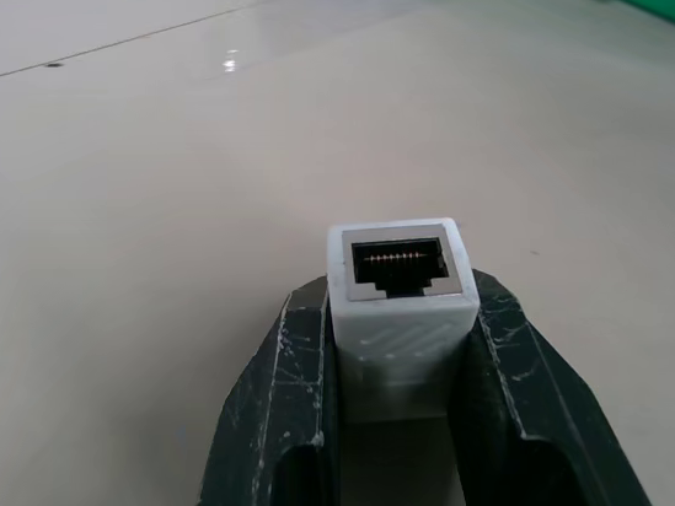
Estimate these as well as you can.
which one is more distant the white coupler @ (400, 289) or the spot at pixel (244, 295)
the spot at pixel (244, 295)
which one is more distant the spot at pixel (657, 378) or the spot at pixel (494, 403)
the spot at pixel (657, 378)
which one is more distant the spot at pixel (27, 477) or the spot at pixel (81, 267)
the spot at pixel (81, 267)
which one is more distant the spot at pixel (403, 225) or the spot at pixel (312, 181)
the spot at pixel (312, 181)
how far apart the white coupler @ (400, 289) and the spot at pixel (494, 403)
Report lengths in meters. Roughly is fine.
0.02 meters
If I drew a straight line from the spot at pixel (27, 477) to the spot at pixel (657, 378), how long would it be? Report lengths in meters. Roughly is fine.
0.12 meters
